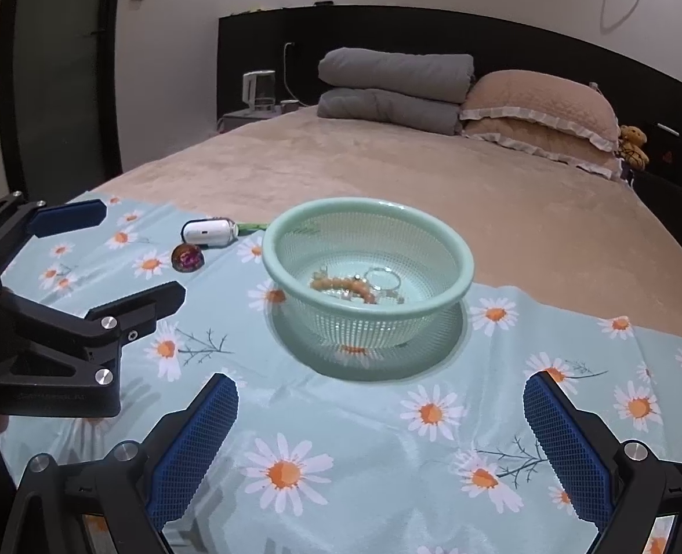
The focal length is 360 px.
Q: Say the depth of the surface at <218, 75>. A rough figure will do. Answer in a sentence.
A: I'd estimate 208 centimeters.
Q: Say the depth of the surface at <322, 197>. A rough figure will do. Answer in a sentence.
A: I'd estimate 63 centimeters.
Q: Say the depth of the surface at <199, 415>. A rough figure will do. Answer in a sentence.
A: I'd estimate 9 centimeters.
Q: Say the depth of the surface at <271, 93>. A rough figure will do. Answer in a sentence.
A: I'd estimate 177 centimeters.
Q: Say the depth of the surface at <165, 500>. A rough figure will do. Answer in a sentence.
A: I'd estimate 6 centimeters.
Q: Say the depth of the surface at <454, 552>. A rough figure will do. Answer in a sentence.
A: I'd estimate 17 centimeters.
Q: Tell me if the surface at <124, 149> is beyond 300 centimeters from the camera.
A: No.
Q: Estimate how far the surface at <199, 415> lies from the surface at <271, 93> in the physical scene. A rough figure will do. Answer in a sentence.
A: My estimate is 201 centimeters.
